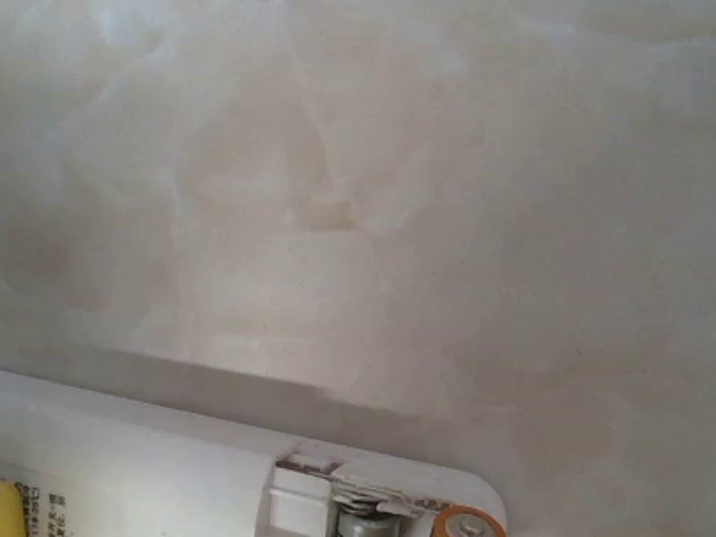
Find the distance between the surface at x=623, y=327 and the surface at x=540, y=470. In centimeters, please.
2.6 cm.
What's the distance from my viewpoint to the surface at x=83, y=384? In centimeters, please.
14.3 cm.
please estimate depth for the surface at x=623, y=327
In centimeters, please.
10.4 cm.
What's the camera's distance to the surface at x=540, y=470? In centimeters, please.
10.8 cm.
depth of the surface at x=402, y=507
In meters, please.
0.104 m.
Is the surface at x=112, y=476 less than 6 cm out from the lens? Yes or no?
No.
